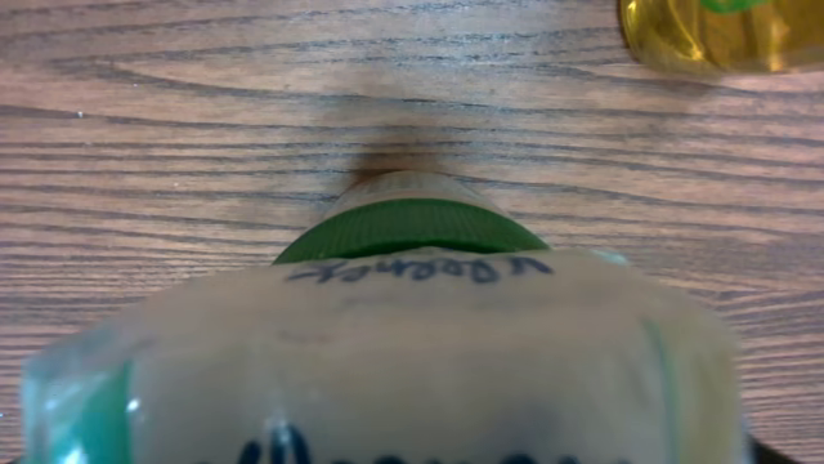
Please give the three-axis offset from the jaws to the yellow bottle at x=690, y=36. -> 0.068 meters right, 0.071 meters up and 0.041 meters forward
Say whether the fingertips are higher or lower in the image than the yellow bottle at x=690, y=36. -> lower
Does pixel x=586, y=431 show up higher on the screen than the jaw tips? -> no
